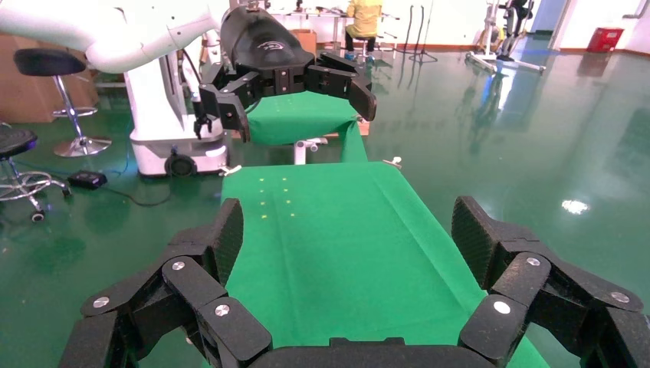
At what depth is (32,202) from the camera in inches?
72.30

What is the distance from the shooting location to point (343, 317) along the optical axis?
66.6cm

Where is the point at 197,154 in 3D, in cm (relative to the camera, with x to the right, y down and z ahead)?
(-86.9, -22.3, 223.4)

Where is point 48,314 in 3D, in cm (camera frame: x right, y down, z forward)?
(-111.5, 50.8, 132.5)

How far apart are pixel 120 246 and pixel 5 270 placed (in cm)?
46.9

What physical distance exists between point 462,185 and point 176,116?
192.5cm

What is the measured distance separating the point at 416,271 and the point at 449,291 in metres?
0.083

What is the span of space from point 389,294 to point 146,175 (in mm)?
2042

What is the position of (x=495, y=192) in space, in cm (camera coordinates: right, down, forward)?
(111.1, 2.8, 219.8)

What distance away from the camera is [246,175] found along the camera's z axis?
1131 mm

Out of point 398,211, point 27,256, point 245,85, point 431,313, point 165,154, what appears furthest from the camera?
point 165,154

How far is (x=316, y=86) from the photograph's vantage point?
1.100ft

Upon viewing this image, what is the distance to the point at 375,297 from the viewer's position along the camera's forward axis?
2.321 ft

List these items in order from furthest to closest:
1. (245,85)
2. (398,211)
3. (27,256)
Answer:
(27,256) → (398,211) → (245,85)

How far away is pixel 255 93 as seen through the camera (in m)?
0.320

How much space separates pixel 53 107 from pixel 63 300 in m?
2.309

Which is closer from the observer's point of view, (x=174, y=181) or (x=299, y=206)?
(x=299, y=206)

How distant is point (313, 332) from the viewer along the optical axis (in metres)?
0.633

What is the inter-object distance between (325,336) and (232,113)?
0.497 meters

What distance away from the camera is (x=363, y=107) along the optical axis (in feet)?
0.986

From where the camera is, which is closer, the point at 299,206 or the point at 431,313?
the point at 431,313

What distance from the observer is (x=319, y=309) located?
0.678 metres

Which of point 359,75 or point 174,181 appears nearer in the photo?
point 359,75
